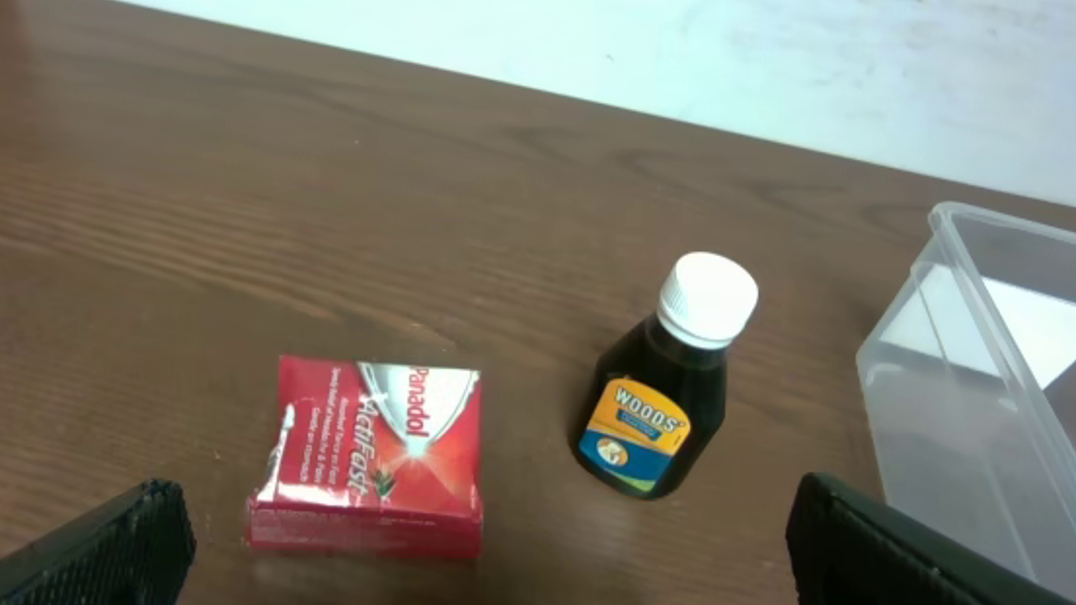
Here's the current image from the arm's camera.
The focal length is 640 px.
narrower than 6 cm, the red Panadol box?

No

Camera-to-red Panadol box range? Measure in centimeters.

24

